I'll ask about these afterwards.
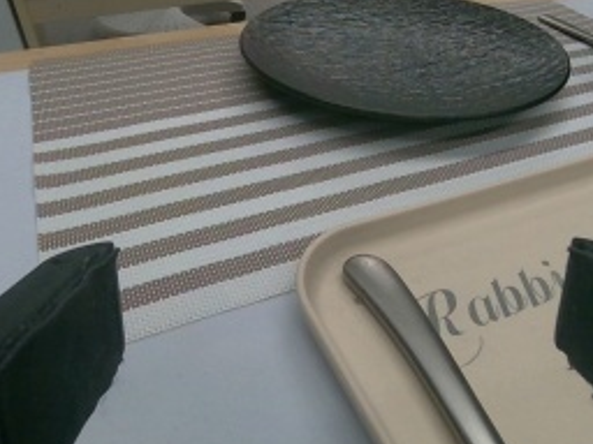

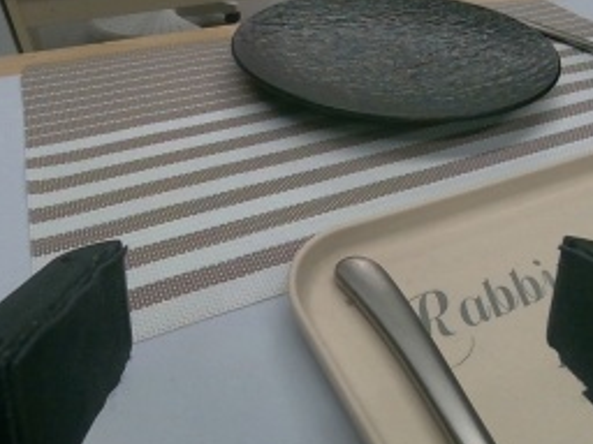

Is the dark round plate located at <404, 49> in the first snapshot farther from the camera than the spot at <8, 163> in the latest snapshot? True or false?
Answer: true
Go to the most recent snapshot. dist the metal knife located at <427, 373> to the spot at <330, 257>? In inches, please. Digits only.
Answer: 2.4
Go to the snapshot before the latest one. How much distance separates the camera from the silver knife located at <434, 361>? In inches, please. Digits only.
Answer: 6.3
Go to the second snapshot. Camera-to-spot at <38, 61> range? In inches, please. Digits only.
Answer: 16.1
